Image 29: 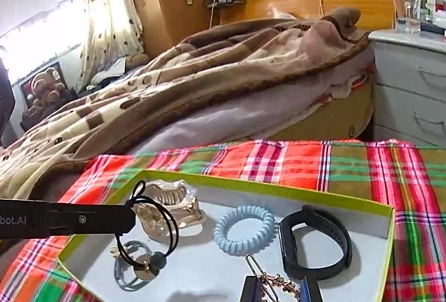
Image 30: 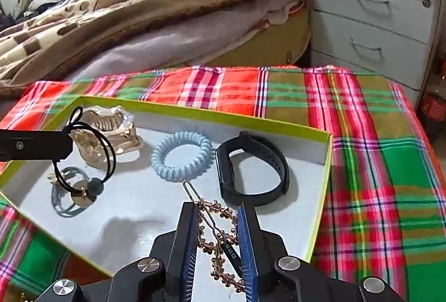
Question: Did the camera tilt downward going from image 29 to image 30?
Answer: Yes.

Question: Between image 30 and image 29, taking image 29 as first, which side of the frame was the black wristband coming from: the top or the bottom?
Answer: The bottom.

